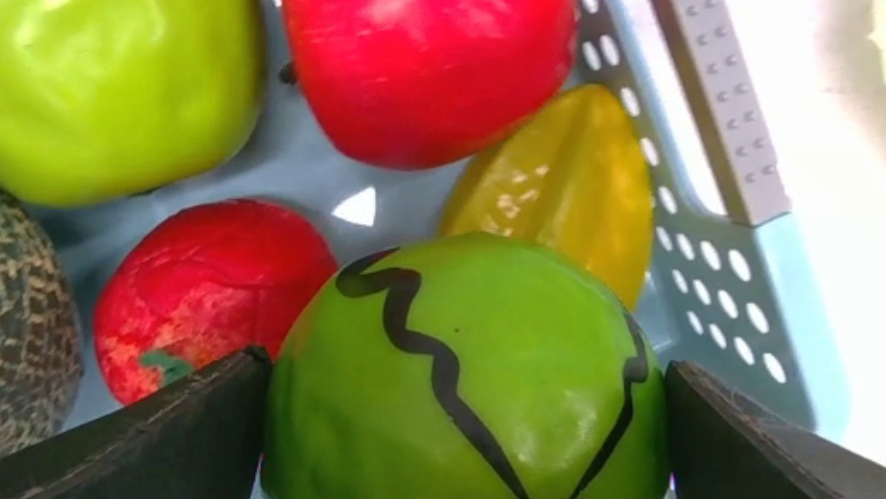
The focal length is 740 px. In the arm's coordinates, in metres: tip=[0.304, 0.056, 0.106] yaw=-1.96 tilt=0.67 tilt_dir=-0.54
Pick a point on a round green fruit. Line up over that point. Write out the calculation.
Round green fruit: pixel (463, 379)
Where the gripper would land: (464, 371)
Offset right in the picture ≈ -0.002 m
Offset up in the picture ≈ 0.011 m
Picture right, in the arm's axes = (cos(yaw), sin(yaw)) = (cos(-1.96), sin(-1.96)) = (-0.379, -0.925)
Picture up, in the arm's axes = (-sin(yaw), cos(yaw)) = (0.925, -0.379)
Move = offset right × picture right + offset up × picture up = -0.002 × (-0.379, -0.925) + 0.011 × (0.925, -0.379) = (0.011, -0.002) m
Target = tip + move = (0.304, 0.056) + (0.011, -0.002) = (0.315, 0.054) m
Distance to move = √(0.011² + (-0.002)²) = 0.011 m
Lined up to begin with (within 0.02 m)? 0.011 < 0.02, so yes
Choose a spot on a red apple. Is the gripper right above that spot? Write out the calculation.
Red apple: pixel (419, 4)
Where the gripper would land: (464, 371)
Offset right in the picture ≈ -0.007 m
Offset up in the picture ≈ 0.073 m
Picture right, in the arm's axes = (cos(yaw), sin(yaw)) = (cos(-1.96), sin(-1.96)) = (-0.379, -0.925)
Picture up, in the arm's axes = (-sin(yaw), cos(yaw)) = (0.925, -0.379)
Move = offset right × picture right + offset up × picture up = -0.007 × (-0.379, -0.925) + 0.073 × (0.925, -0.379) = (0.070, -0.021) m
Target = tip + move = (0.304, 0.056) + (0.070, -0.021) = (0.374, 0.035) m
Distance to move = √(0.070² + (-0.021)²) = 0.073 m
Lined up (within 0.02 m)? 0.073 ≥ 0.02, so no
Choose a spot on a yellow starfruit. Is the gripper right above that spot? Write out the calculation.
Yellow starfruit: pixel (554, 192)
Where the gripper would land: (464, 371)
Offset right in the picture ≈ 0.027 m
Offset up in the picture ≈ 0.031 m
Picture right, in the arm's axes = (cos(yaw), sin(yaw)) = (cos(-1.96), sin(-1.96)) = (-0.379, -0.925)
Picture up, in the arm's axes = (-sin(yaw), cos(yaw)) = (0.925, -0.379)
Move = offset right × picture right + offset up × picture up = 0.027 × (-0.379, -0.925) + 0.031 × (0.925, -0.379) = (0.018, -0.037) m
Target = tip + move = (0.304, 0.056) + (0.018, -0.037) = (0.322, 0.019) m
Distance to move = √(0.018² + (-0.037)²) = 0.041 m
Lined up (within 0.02 m)? 0.041 ≥ 0.02, so no
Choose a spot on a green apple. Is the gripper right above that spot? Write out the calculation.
Green apple: pixel (76, 21)
Where the gripper would land: (464, 371)
Offset right in the picture ≈ -0.077 m
Offset up in the picture ≈ 0.068 m
Picture right, in the arm's axes = (cos(yaw), sin(yaw)) = (cos(-1.96), sin(-1.96)) = (-0.379, -0.925)
Picture up, in the arm's axes = (-sin(yaw), cos(yaw)) = (0.925, -0.379)
Move = offset right × picture right + offset up × picture up = -0.077 × (-0.379, -0.925) + 0.068 × (0.925, -0.379) = (0.092, 0.045) m
Target = tip + move = (0.304, 0.056) + (0.092, 0.045) = (0.396, 0.101) m
Distance to move = √(0.092² + 0.045²) = 0.102 m
Lined up (within 0.02 m)? 0.102 ≥ 0.02, so no
